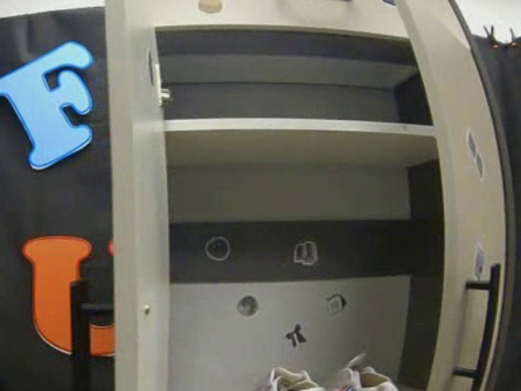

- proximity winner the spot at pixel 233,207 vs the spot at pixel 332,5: the spot at pixel 332,5
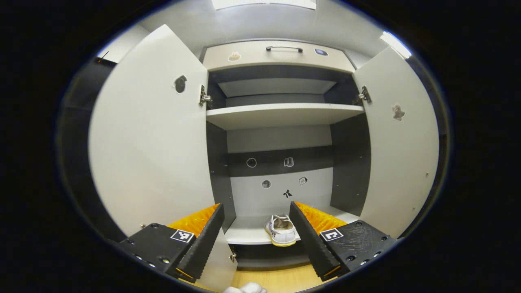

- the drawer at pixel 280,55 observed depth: 282mm
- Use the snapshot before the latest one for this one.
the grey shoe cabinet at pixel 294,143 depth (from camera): 621mm
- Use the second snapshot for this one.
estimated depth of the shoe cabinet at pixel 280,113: 337mm
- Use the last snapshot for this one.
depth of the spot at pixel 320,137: 549mm
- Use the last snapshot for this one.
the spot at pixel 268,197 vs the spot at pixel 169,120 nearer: the spot at pixel 169,120
